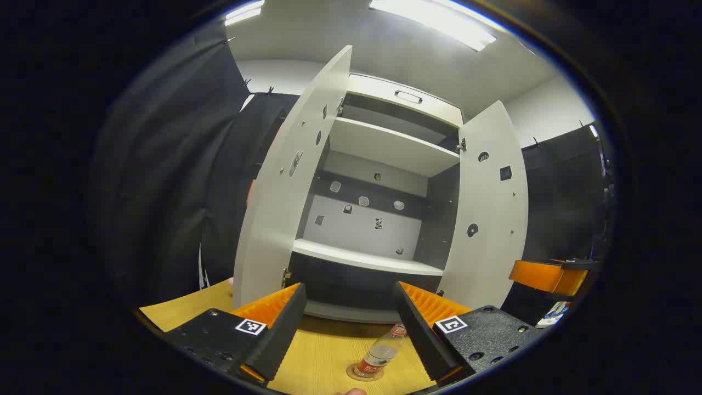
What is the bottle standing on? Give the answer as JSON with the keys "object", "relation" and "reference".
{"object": "bottle", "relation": "on", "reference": "light wood-coloured surface"}
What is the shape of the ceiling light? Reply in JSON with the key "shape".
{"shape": "long rectangle"}
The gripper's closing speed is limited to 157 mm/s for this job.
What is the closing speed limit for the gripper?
The gripper's closing speed is limited to 157 mm/s.
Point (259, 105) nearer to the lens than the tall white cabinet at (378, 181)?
no
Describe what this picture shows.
A fisheye view shows a white cabinet with its doors open, a clear bottle in front of it, dark gripper jaws with orange parts at the bottom, and black curtains around.
